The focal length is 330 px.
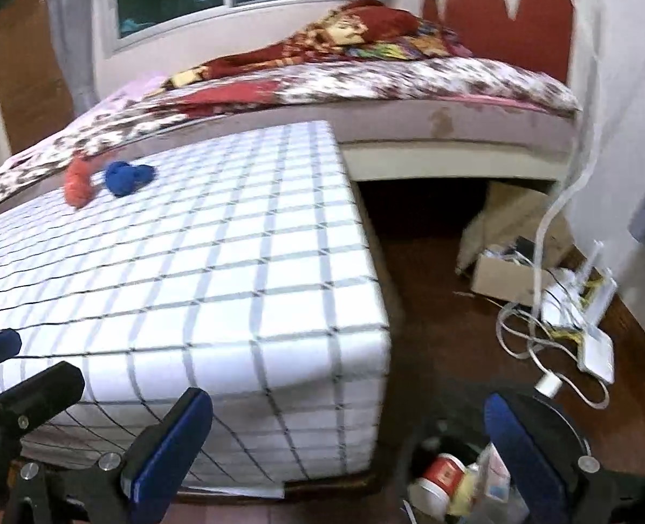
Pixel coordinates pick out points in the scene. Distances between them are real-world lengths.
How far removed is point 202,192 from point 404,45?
1247 millimetres

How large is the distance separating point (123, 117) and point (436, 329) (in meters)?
0.904

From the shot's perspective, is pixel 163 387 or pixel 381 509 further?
pixel 381 509

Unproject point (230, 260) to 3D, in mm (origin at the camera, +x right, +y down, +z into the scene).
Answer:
(-73, -2, 256)

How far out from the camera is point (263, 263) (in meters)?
0.247

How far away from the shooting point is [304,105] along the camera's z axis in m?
0.644

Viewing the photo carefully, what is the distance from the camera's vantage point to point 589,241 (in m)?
0.752

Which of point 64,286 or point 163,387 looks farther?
point 64,286

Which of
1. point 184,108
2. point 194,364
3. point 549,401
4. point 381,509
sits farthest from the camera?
point 184,108

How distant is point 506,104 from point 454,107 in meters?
0.153

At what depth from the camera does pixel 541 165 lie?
0.763 m

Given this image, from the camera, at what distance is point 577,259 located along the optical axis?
0.801 metres

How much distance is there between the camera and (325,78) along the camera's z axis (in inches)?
25.64

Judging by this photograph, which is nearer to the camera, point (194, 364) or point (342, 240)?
point (194, 364)

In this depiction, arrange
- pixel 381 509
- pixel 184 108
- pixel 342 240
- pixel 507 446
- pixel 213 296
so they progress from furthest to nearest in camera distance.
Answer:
pixel 184 108
pixel 381 509
pixel 342 240
pixel 213 296
pixel 507 446

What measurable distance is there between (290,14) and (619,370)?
2.322 metres

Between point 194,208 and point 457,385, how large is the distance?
58.0 centimetres

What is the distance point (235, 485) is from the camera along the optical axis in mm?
371

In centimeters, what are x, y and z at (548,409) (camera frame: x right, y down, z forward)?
(27.6, 17.4, 30.5)

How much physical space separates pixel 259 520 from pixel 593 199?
3.704 feet

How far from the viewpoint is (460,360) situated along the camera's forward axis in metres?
0.652

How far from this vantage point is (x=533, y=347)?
640 mm

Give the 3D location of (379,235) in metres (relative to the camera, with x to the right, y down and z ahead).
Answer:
(0.182, -0.085, 1.047)
